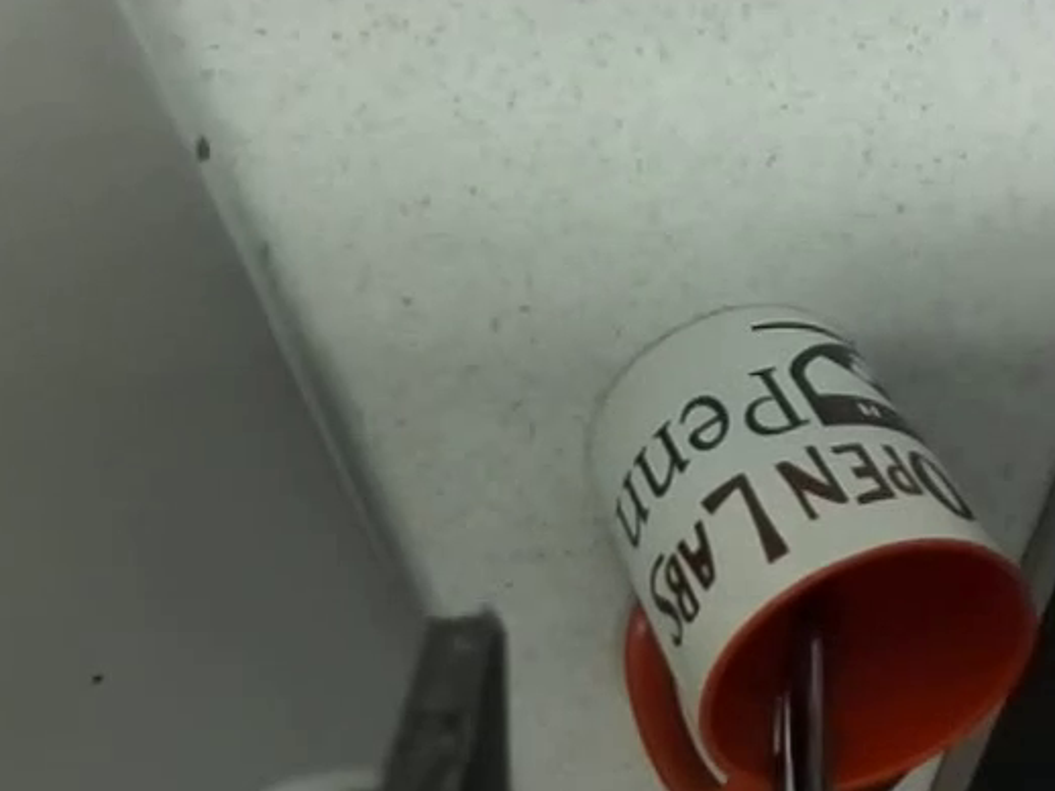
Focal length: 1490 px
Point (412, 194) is 0.000 m above the work surface.
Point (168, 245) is 0.022 m above the work surface.
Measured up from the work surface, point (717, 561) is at 0.077 m.
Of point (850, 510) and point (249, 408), point (249, 408) is lower.
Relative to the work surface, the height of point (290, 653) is 0.017 m.
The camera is 0.310 m above the work surface.
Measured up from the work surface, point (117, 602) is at 0.019 m.
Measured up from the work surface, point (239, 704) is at 0.017 m.
